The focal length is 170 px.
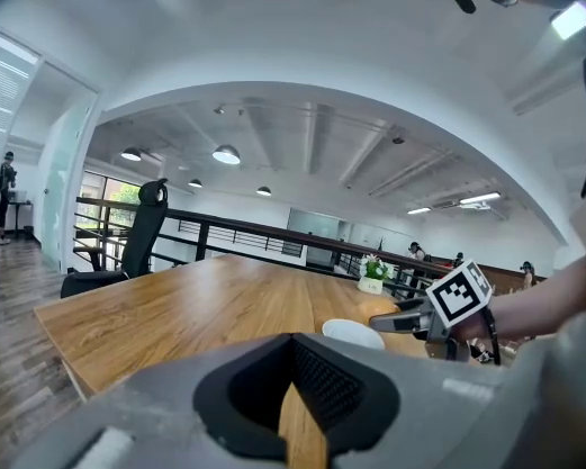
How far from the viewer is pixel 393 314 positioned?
0.822 feet

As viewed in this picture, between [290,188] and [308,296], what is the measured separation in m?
4.918

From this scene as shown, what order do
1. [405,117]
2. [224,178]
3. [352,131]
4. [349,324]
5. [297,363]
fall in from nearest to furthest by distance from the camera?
[297,363]
[349,324]
[405,117]
[352,131]
[224,178]

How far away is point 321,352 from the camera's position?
76 mm

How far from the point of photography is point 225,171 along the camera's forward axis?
16.865 ft

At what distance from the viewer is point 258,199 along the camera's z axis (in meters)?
5.250

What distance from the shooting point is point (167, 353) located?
0.185m

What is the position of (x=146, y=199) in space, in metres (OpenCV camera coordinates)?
(-0.909, -0.232, 0.846)

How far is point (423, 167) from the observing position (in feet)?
10.120

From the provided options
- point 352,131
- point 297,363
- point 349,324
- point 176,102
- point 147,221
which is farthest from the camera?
point 352,131

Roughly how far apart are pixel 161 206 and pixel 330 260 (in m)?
5.148

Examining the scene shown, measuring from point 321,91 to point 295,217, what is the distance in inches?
169.91

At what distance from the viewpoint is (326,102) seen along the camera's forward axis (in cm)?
121.3

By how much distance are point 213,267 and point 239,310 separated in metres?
0.376

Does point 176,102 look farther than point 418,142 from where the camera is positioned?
No

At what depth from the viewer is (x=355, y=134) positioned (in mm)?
2980

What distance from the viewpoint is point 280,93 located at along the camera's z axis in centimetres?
120.7

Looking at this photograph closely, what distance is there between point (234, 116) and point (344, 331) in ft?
12.918

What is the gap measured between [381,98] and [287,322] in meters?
1.583

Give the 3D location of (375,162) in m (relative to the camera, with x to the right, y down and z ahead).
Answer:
(1.947, -1.714, 3.694)

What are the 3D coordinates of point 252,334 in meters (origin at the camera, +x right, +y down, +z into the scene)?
(-0.080, 0.202, 0.303)

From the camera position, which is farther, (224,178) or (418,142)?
(224,178)
